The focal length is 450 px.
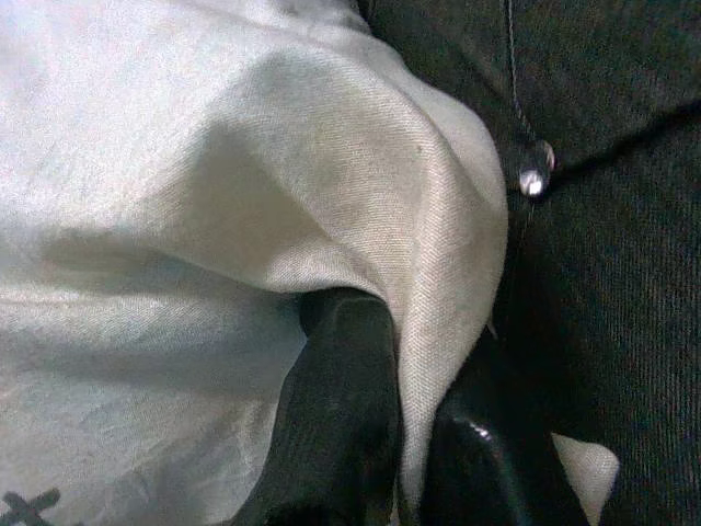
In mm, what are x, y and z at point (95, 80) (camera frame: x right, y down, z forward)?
(-56, -39, 95)

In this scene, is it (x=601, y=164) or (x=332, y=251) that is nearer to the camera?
(x=332, y=251)

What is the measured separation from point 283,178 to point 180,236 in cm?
1.9

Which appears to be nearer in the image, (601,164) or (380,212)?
(380,212)

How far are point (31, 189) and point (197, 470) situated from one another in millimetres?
62

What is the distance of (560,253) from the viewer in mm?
129

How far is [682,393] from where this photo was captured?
100 mm

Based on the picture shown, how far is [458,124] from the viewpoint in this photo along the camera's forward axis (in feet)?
0.294

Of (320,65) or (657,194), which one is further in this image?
(657,194)

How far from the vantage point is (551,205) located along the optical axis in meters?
0.130

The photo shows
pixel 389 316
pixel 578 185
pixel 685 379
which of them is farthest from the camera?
pixel 578 185

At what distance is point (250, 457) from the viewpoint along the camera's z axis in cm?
9.1

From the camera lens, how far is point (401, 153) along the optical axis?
7.0 centimetres

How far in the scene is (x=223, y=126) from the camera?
2.66 inches

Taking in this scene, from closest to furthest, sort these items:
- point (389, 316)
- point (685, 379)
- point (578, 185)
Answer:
point (389, 316), point (685, 379), point (578, 185)

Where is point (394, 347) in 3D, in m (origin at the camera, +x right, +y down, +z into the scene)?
(0.006, 0.013, 0.066)

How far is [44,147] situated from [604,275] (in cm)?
13.3

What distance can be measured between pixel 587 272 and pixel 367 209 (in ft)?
0.254

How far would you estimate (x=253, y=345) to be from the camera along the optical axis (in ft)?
0.291

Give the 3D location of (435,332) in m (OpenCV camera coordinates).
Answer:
(0.011, 0.010, 0.061)

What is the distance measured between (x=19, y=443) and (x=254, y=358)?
48 mm

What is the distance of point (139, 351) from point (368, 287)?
46 mm

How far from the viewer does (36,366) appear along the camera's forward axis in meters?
0.086
